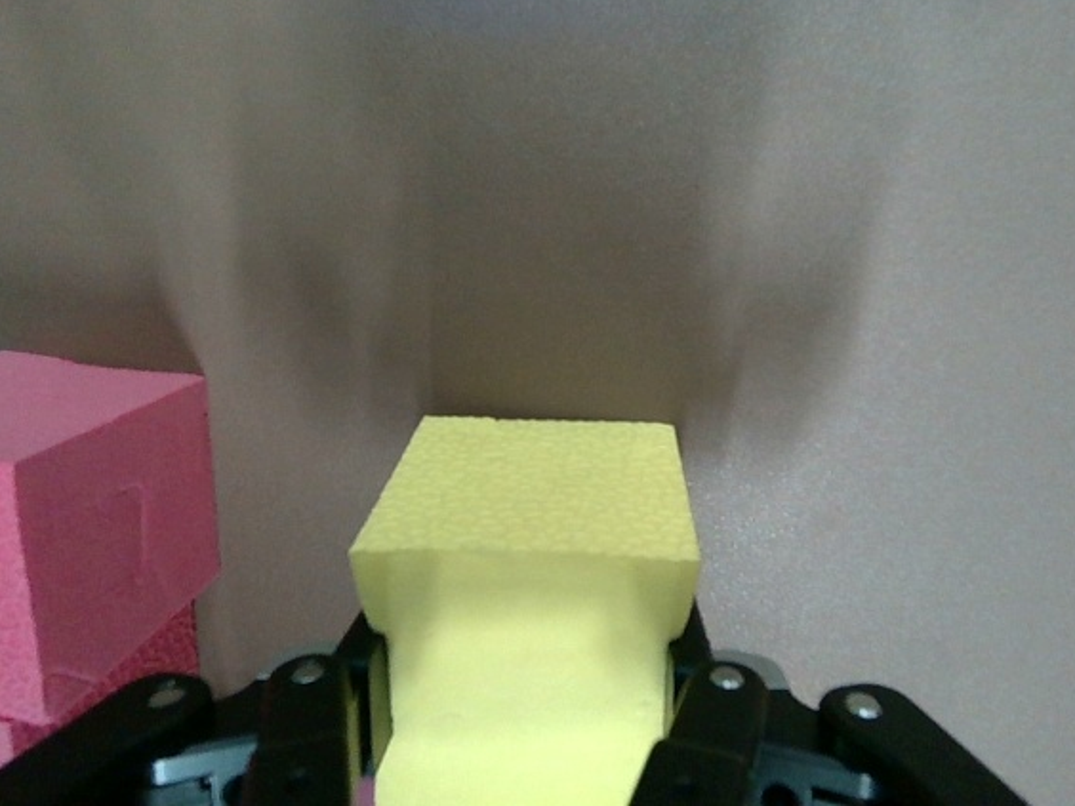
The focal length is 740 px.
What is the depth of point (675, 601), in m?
0.125
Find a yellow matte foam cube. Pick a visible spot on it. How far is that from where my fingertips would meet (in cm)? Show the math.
Where the fingertips would meet: at (537, 636), depth ≈ 16.4 cm
Yellow matte foam cube: at (525, 557), depth ≈ 12.2 cm
Forward = object depth - fingertip depth = 12.2 - 16.4 = -4.2 cm
Right of the fingertips ≈ 0.1 cm
Down from the fingertips ≈ -2.9 cm
Distance = √(forward² + right² + down²) = √((-4.2)² + 0.1² + (-2.9)²) = 5.1 cm
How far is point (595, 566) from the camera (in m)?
0.122
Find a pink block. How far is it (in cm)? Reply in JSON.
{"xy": [92, 534], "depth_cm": 15.8}
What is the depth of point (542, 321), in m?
0.175
